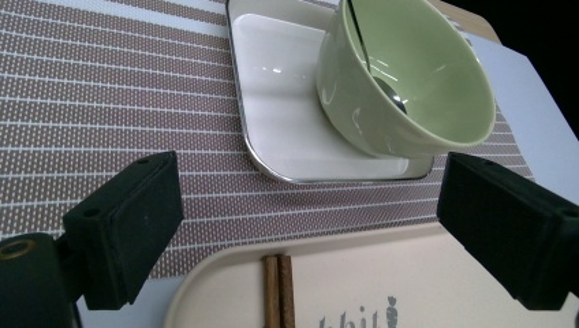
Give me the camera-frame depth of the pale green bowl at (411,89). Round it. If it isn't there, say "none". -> about 24 centimeters
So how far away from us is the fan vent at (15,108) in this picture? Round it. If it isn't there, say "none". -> none
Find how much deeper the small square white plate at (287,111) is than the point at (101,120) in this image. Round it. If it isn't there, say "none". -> about 5 centimeters
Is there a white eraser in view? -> no
